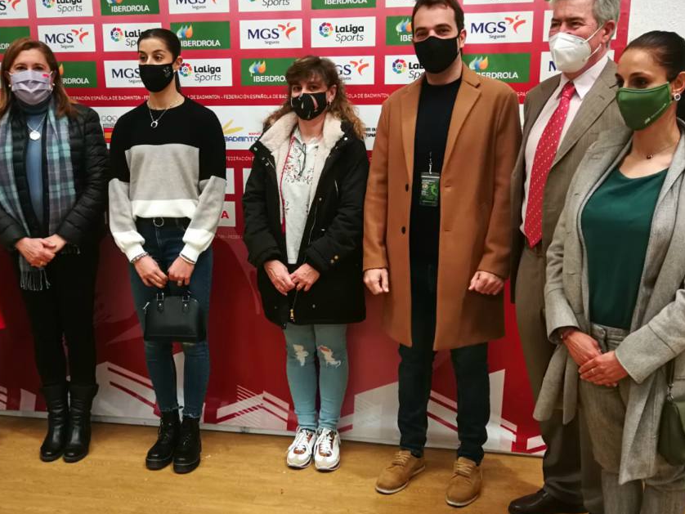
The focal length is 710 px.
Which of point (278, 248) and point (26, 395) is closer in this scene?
point (278, 248)

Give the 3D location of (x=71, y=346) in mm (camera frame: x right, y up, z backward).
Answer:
(-1241, -412, -3160)

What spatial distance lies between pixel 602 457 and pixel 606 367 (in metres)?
0.30

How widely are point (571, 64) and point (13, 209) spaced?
2.28 metres

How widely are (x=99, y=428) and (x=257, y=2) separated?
2.19 metres

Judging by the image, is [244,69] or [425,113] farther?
[244,69]

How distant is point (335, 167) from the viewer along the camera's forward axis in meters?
2.85

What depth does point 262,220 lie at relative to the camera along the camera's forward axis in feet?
9.62

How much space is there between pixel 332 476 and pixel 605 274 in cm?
156

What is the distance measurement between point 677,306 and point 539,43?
1494 millimetres

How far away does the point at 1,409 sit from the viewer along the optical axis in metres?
3.62

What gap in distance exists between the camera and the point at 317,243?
9.28ft

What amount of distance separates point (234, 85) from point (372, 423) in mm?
1703

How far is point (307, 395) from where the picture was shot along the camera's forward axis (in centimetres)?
319

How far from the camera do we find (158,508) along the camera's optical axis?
2718mm

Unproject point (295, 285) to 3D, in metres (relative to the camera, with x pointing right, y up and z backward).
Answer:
(-0.19, -0.12, -2.88)

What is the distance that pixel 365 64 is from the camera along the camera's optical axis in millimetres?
3096

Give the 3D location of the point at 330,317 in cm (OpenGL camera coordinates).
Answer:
(-5, -25, -293)

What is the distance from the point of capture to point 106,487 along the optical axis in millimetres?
2878

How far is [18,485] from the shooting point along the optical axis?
288 cm
